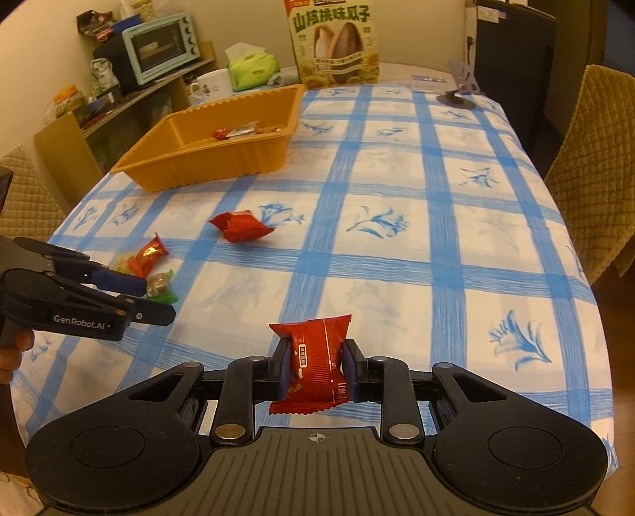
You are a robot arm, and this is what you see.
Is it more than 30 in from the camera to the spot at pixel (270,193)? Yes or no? No
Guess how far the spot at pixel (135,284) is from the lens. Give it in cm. 22.8 cm
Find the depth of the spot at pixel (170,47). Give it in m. 0.994 m
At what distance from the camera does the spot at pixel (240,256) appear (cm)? 27.9 cm
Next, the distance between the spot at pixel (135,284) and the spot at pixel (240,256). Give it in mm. 104 mm
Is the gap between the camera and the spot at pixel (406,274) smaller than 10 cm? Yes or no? No
